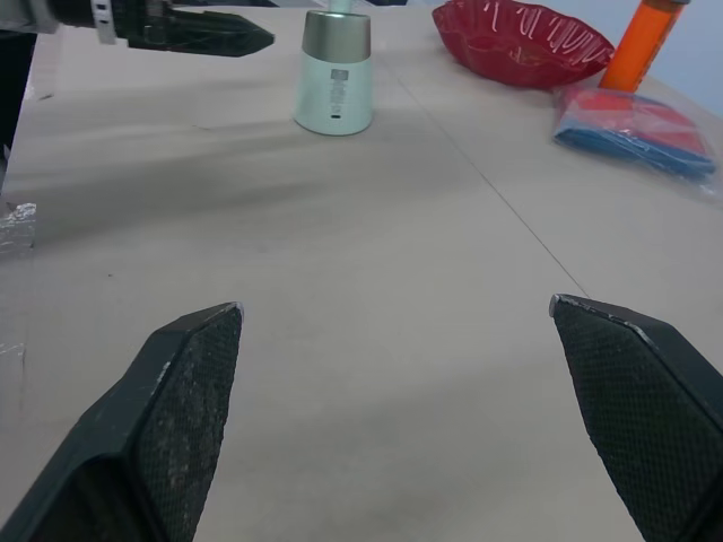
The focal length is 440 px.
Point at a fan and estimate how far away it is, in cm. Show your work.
Position in the image: (332, 67)
Endpoints: (302, 68), (371, 68)
Size in pixels = 371 - 302 = 69 px
Actual size: about 6.4 cm
Depth = focal length * actual size / size in pixels = 440 * 6.4 / 69 = 40.8 cm
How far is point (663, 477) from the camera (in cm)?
6.5
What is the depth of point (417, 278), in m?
0.311
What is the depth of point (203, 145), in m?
0.397
